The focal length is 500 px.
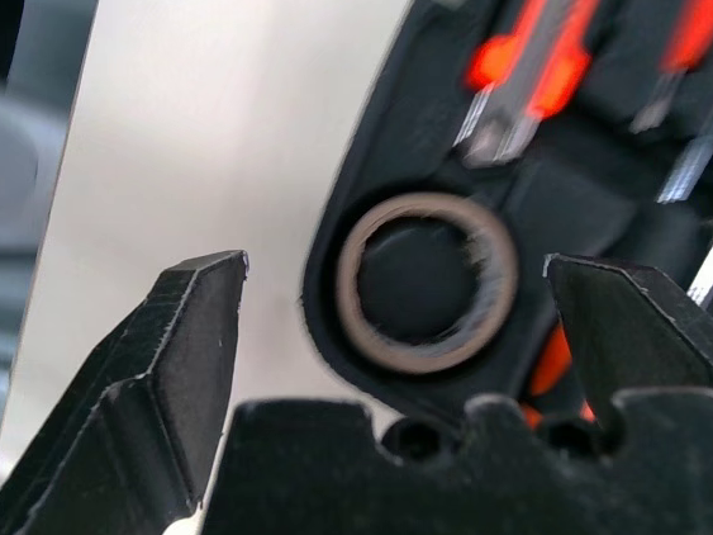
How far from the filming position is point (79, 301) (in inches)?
5.85

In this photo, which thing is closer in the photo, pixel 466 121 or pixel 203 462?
pixel 203 462

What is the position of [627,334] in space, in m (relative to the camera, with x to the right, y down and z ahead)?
(0.042, 0.010, 0.076)

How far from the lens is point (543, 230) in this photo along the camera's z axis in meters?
0.130

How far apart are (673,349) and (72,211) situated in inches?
5.88

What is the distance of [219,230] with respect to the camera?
0.480 feet

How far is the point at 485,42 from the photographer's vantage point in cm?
12.3

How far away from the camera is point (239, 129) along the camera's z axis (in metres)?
0.144

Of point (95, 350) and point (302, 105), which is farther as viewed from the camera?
point (302, 105)

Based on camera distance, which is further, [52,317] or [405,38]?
[52,317]

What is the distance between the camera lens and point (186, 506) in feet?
0.236

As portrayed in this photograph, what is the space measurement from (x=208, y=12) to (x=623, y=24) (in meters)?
0.112

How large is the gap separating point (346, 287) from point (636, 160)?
0.087 meters

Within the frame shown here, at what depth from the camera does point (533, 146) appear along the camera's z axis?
0.131m

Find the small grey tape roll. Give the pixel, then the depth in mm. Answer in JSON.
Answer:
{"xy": [426, 282], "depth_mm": 130}

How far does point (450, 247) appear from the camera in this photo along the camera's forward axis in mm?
130

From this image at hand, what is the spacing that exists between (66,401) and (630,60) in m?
0.144

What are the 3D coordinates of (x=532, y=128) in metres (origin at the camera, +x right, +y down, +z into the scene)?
(0.045, -0.036, 0.127)
